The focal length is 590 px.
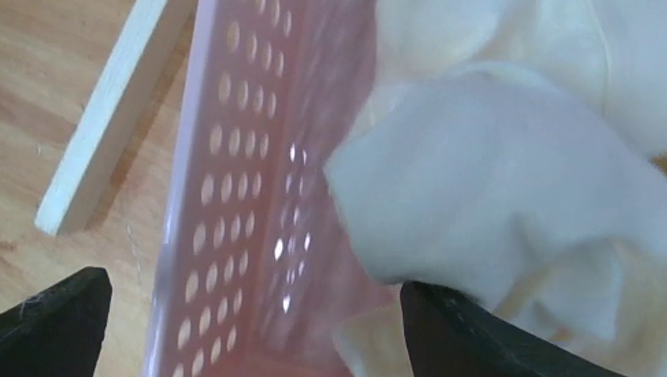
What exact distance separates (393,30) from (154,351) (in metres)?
0.134

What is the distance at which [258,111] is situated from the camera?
0.660 ft

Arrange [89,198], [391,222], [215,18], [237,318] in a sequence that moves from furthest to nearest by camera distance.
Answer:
[89,198] > [237,318] > [215,18] > [391,222]

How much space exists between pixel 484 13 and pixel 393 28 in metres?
0.030

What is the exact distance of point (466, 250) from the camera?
133 mm

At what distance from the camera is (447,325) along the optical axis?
11.1 centimetres

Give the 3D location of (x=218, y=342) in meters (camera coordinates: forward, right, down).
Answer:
(0.201, -0.040, 0.053)

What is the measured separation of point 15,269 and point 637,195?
24.8 centimetres

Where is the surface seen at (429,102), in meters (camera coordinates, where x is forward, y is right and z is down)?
(0.138, 0.022, -0.020)

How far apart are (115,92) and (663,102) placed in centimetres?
19.7

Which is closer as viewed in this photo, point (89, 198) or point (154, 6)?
point (154, 6)

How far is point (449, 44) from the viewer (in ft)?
0.680

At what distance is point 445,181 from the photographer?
0.133 metres

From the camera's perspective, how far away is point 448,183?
13.3 cm

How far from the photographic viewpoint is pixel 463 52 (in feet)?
0.679

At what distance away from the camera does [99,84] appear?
0.735 ft

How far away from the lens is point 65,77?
9.90 inches

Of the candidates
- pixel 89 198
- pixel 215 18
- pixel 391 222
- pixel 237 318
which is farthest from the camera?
pixel 89 198

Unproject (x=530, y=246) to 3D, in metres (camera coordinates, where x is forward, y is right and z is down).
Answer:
(0.139, 0.045, 0.013)

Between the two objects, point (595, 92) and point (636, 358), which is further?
point (595, 92)

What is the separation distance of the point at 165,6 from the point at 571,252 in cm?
16.5

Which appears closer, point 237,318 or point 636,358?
point 636,358

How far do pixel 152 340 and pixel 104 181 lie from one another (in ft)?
0.354
